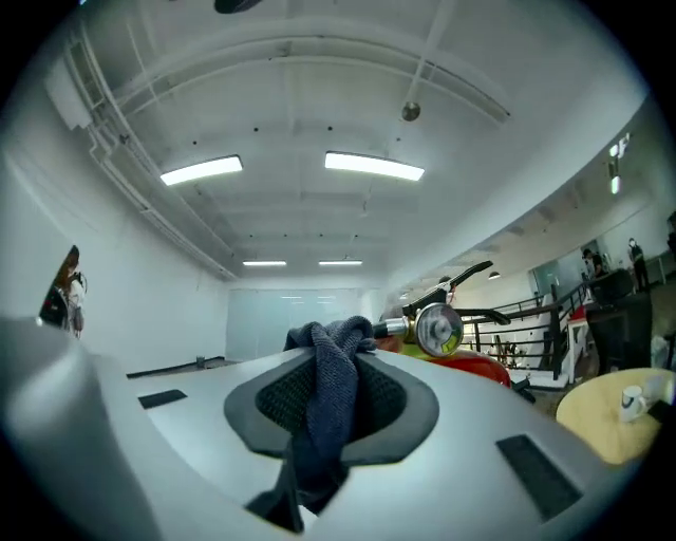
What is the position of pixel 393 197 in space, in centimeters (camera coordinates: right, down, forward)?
(126.2, -156.6, 321.9)

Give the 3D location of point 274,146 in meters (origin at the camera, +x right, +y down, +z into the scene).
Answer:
(-0.978, -1.940, 2.080)

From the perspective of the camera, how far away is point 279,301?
4895 mm

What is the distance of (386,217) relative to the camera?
12.629 feet

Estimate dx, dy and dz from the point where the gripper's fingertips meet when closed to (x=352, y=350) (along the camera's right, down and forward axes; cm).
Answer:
(1.7, -0.3, -1.6)

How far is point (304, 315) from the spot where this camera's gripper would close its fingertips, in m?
5.005

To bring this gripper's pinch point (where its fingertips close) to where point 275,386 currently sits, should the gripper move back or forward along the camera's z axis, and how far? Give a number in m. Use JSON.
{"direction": "back", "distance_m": 0.047}

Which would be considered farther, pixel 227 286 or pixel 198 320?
pixel 227 286

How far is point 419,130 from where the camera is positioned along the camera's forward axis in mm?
1791

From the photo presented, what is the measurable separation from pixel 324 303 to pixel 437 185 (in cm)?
442.3

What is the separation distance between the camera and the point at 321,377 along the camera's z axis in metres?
0.083

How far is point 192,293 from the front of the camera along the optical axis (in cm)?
332.4

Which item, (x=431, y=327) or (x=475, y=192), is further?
(x=475, y=192)

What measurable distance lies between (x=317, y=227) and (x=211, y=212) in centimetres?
275.1

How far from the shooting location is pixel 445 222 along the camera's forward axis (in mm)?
2728

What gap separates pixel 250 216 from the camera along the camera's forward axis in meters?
3.591

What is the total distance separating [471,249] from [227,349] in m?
6.580

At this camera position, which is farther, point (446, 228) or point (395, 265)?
point (395, 265)

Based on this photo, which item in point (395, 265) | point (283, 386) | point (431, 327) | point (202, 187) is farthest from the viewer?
point (395, 265)

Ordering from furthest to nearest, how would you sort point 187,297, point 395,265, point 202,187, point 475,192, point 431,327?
point 395,265 → point 187,297 → point 202,187 → point 475,192 → point 431,327

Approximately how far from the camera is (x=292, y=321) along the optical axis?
4662 mm

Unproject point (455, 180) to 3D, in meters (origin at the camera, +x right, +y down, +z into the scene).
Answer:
(2.173, -1.602, 2.275)

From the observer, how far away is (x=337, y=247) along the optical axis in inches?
202.65

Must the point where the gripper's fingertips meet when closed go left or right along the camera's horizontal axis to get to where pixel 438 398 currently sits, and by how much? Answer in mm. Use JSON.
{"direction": "right", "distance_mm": 45}

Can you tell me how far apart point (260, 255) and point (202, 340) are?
319.1 cm

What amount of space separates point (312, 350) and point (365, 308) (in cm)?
533.0

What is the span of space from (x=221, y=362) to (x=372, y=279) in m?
5.494
